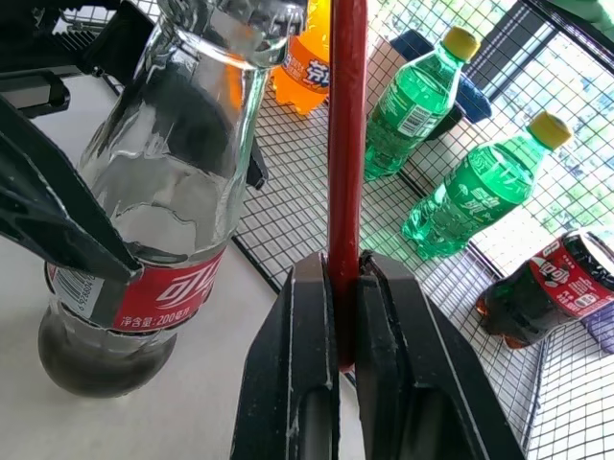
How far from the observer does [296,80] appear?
37.3cm

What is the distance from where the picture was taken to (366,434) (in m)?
0.069

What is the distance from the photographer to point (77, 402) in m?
0.163

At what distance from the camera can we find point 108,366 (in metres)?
0.151

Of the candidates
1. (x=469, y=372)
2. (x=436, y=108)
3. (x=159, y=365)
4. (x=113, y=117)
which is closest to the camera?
(x=469, y=372)

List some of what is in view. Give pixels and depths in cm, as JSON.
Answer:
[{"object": "red bottle opener", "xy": [347, 125], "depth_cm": 7.6}]

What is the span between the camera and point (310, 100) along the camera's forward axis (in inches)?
15.29

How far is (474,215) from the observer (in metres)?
0.310

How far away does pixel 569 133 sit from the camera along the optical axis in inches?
11.00

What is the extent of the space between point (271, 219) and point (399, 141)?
0.152 m

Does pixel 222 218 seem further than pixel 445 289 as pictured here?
No

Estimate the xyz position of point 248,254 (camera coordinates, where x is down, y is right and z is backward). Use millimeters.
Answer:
(17, -36, -258)

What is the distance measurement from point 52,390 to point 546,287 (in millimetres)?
328

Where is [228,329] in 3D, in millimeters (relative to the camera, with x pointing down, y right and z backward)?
(58, -43, -219)

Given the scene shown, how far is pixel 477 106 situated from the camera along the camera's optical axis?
1.566 feet

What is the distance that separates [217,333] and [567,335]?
376mm

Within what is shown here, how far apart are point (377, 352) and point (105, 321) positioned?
0.317 feet

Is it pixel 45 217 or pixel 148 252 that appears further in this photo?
pixel 148 252
